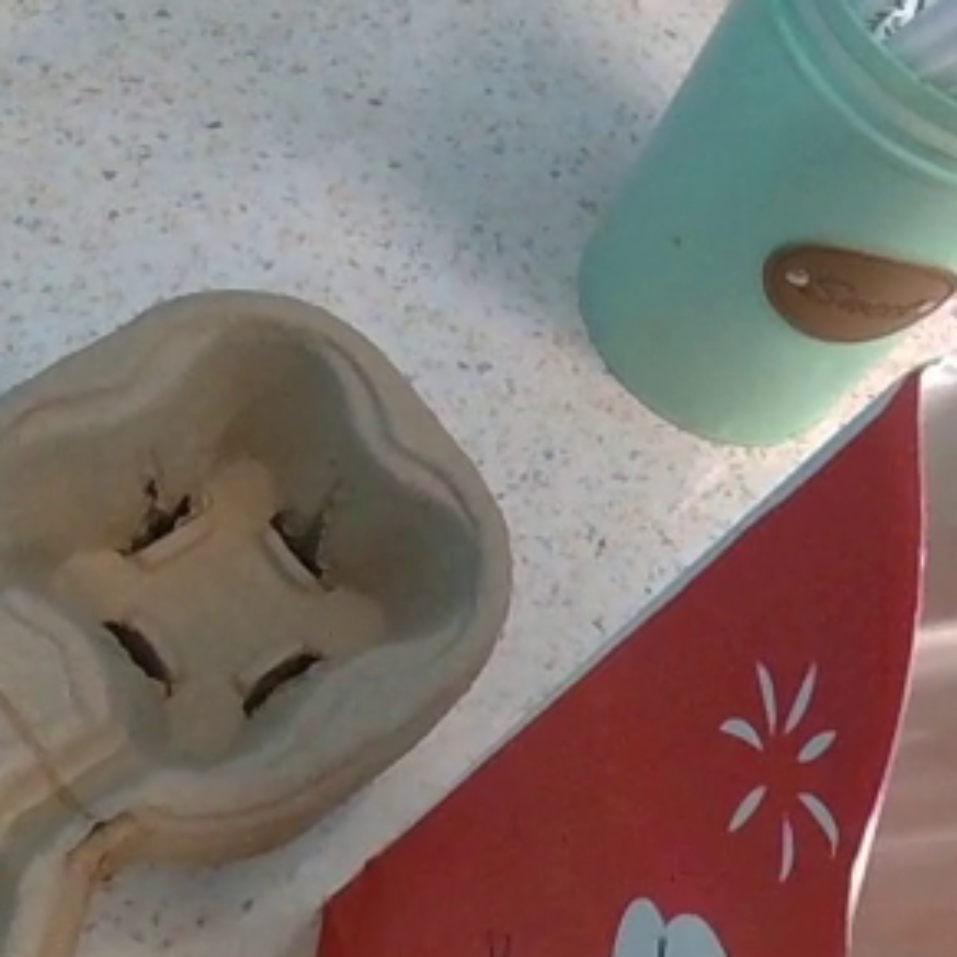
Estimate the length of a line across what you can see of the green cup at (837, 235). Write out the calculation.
Real size ~ 9.7 cm
Endpoints: (674, 97), (930, 314)
Apparent size = sqrt((930 - 674)**2 + (314 - 97)**2) = 336 px
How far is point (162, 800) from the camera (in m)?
0.237
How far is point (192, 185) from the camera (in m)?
0.402
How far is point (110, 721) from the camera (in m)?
0.240
